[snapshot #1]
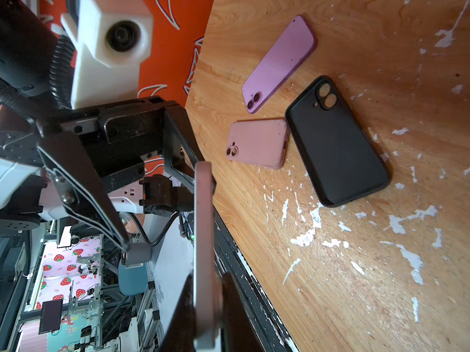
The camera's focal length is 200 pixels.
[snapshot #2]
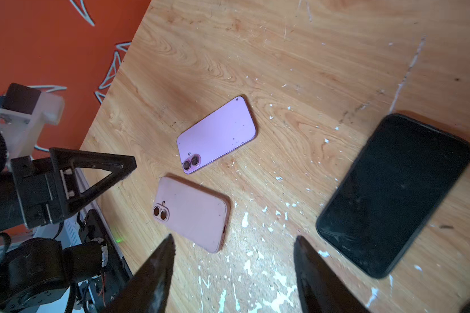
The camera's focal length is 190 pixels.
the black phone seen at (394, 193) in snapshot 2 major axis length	149 mm.
